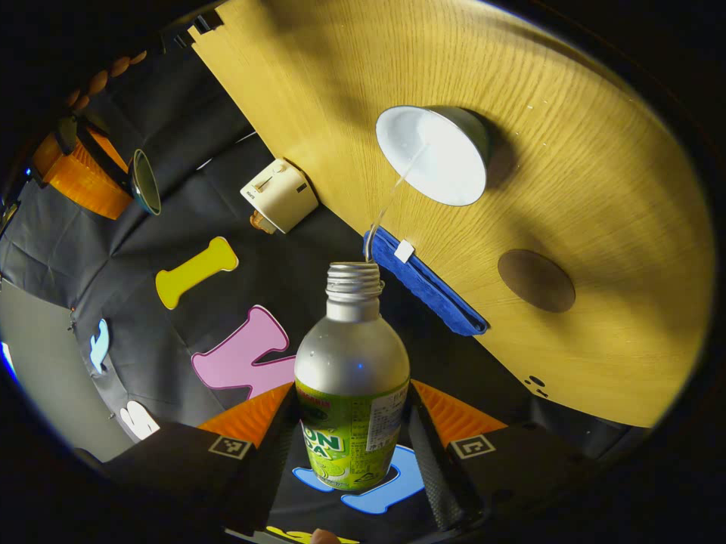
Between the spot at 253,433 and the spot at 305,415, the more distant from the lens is the spot at 305,415.
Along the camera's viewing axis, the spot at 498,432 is 2.6 in out.
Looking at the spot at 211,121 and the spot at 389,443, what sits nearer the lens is the spot at 389,443.
